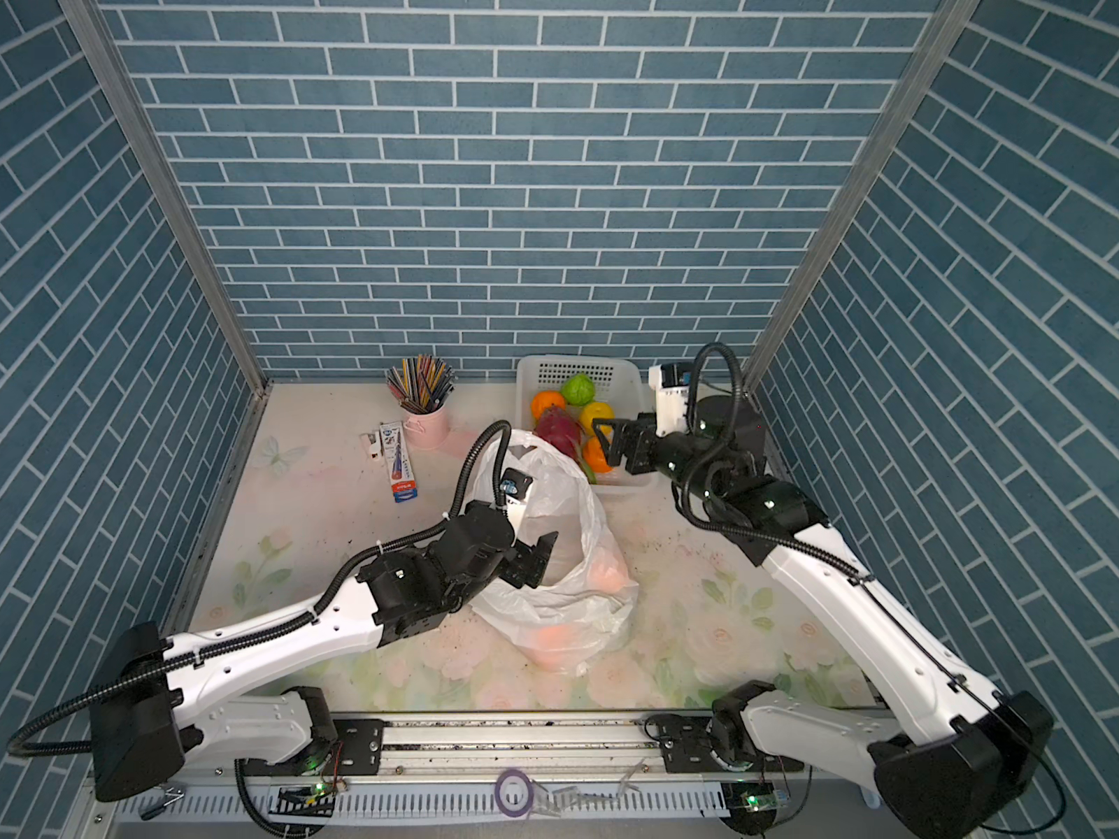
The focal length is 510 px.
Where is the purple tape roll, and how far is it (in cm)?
(508, 773), 73.6 cm
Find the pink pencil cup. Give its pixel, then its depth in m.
(428, 431), 1.050 m
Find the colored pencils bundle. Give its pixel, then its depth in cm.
(420, 384), 105.5 cm
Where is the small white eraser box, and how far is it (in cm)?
(372, 447), 108.4 cm
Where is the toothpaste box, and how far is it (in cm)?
(397, 456), 107.9 cm
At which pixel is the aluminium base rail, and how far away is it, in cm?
(575, 779), 72.6 cm
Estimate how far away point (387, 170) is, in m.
0.885
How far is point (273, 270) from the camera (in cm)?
103.8
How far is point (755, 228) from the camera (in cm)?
97.8
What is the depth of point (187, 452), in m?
0.983
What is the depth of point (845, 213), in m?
0.933
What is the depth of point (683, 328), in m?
1.159
